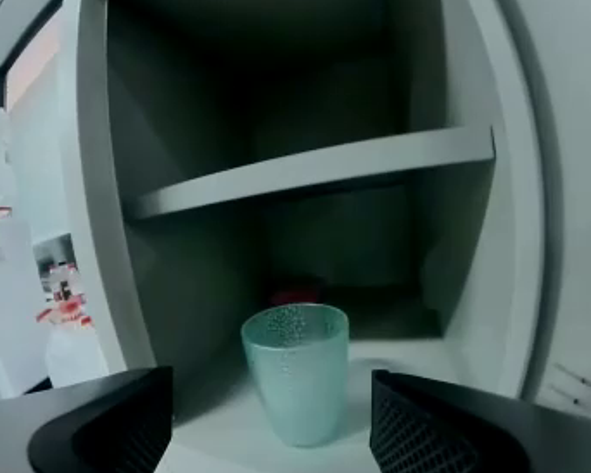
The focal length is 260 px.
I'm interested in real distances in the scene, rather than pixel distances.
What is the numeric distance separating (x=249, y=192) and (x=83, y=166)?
12.1cm

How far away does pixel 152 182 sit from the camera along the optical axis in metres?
0.23

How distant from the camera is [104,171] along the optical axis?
16.1cm

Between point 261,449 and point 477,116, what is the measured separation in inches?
11.83

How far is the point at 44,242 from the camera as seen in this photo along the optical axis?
1.38 meters

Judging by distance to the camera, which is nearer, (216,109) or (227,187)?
(227,187)

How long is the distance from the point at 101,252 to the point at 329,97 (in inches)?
18.13

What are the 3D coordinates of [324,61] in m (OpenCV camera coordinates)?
(0.059, -0.327, 0.441)

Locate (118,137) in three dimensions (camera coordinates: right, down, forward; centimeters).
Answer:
(-15.3, -8.9, 19.2)

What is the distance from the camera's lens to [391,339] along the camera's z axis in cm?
31.4

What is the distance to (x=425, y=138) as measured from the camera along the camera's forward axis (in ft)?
0.46

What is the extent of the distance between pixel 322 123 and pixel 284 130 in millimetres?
75

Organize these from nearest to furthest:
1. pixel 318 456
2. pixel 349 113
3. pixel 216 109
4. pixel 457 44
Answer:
pixel 457 44 < pixel 318 456 < pixel 216 109 < pixel 349 113

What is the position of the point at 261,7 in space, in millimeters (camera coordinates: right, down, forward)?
(-35, -296, 275)

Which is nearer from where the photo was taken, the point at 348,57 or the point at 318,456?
the point at 318,456

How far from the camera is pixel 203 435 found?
0.645 feet

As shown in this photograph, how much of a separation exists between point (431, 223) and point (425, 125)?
0.403 feet

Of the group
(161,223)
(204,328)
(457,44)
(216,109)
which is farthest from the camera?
(216,109)

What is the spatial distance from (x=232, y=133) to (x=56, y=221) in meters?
1.63

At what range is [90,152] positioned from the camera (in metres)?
0.15

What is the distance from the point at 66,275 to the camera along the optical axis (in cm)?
93.3

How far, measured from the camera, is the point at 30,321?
0.67 m

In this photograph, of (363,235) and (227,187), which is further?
(363,235)
